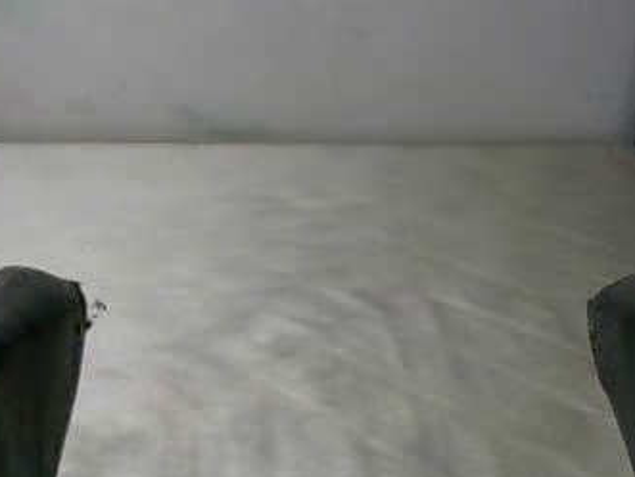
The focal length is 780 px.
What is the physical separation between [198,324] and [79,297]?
0.806 metres

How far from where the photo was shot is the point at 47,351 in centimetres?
8.4

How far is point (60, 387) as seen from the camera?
0.091 metres

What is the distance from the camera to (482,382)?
32.12 inches

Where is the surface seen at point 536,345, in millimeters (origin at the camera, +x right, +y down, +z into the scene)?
(239, 118, 877)

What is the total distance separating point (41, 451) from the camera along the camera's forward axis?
0.086m

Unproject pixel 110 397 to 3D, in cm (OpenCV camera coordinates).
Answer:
(-20.7, 15.8, 77.0)

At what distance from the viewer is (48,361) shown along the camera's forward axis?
0.281 ft

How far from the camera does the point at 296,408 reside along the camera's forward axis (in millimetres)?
765

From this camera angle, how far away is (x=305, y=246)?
1.073 m

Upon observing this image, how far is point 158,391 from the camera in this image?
78.2cm

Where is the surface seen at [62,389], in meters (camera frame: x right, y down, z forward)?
(-0.031, 0.018, 0.092)

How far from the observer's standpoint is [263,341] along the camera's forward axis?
34.04 inches

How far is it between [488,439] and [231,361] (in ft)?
0.901

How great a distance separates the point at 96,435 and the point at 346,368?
0.263m

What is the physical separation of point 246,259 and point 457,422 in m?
0.387

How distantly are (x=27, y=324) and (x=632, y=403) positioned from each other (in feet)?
0.236
